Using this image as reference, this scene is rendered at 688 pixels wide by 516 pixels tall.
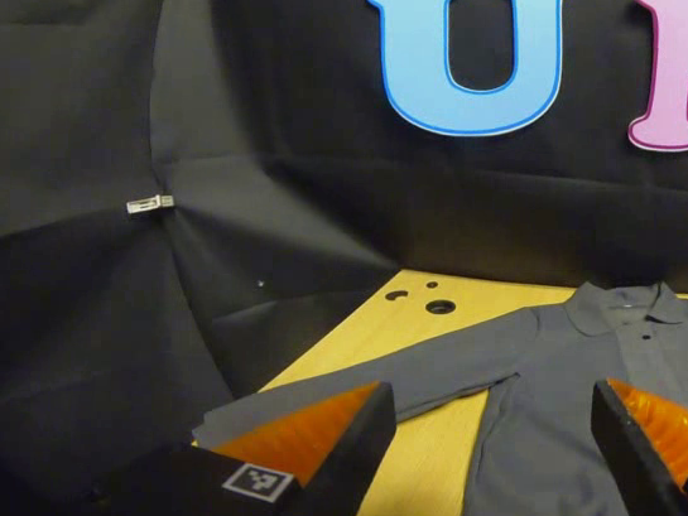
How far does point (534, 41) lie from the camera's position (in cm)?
45.1

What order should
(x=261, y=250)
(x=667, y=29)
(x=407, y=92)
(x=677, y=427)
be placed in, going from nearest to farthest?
(x=677, y=427)
(x=667, y=29)
(x=407, y=92)
(x=261, y=250)

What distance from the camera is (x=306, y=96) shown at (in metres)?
0.70

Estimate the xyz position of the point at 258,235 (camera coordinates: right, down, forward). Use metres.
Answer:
(-0.186, -0.049, 0.853)

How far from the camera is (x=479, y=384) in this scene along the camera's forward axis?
1.571 feet

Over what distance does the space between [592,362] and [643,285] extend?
26.4cm

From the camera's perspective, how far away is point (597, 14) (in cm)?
38.4

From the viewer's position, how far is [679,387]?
358mm

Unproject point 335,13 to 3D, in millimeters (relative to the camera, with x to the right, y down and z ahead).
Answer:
(-54, -465, 586)

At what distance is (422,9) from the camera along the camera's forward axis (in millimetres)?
507

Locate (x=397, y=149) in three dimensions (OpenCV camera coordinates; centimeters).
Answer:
(8.6, -21.1, 67.1)

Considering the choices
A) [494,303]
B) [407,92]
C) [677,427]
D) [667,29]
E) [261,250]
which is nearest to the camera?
[677,427]

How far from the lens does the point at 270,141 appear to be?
0.80 m

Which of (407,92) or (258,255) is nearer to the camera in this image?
(407,92)

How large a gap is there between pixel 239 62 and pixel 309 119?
0.732ft

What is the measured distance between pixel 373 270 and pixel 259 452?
786 millimetres

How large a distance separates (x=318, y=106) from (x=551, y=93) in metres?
0.41

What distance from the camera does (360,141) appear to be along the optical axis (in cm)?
69.9

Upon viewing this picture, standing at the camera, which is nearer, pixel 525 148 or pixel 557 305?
pixel 525 148

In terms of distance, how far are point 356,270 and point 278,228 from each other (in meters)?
0.20

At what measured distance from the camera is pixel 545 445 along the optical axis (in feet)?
1.17

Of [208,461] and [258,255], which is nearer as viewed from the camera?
[208,461]

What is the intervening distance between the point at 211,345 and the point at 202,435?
1.491 feet
